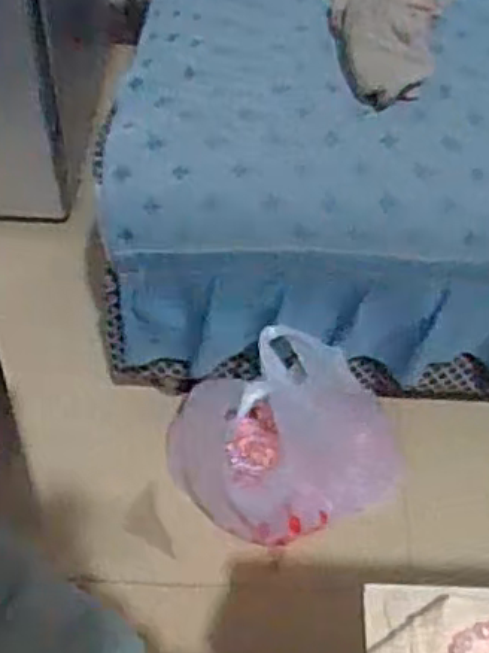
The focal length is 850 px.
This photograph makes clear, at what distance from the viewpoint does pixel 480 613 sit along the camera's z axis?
18.92 inches

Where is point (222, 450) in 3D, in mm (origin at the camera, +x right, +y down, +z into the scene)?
(-27, 165, 1100)

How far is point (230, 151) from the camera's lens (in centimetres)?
90.9

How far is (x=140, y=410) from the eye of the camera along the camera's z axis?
4.097 feet

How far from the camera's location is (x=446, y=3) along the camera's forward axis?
0.995m

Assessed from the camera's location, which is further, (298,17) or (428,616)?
(298,17)

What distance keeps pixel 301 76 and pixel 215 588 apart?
24.28 inches

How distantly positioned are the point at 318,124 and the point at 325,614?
1.996 feet

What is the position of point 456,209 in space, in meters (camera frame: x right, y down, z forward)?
(0.227, -0.122, 0.905)

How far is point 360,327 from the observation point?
3.327 feet

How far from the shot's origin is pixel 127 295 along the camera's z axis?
3.361ft

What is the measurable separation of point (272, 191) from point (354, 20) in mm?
200

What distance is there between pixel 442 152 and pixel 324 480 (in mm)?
425

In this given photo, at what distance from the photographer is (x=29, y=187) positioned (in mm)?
1506

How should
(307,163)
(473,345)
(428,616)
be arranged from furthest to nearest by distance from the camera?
(473,345)
(307,163)
(428,616)

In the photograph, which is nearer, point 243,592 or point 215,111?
point 215,111

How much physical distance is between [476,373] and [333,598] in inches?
13.72

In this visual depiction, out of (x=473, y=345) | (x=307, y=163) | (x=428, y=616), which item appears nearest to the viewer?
(x=428, y=616)

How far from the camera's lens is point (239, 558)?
1060 millimetres

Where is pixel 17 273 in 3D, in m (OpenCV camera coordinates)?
(-0.390, -0.086, 1.507)

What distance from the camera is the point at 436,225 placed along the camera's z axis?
2.994 feet

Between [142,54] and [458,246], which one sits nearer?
[458,246]

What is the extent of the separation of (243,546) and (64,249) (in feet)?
2.226
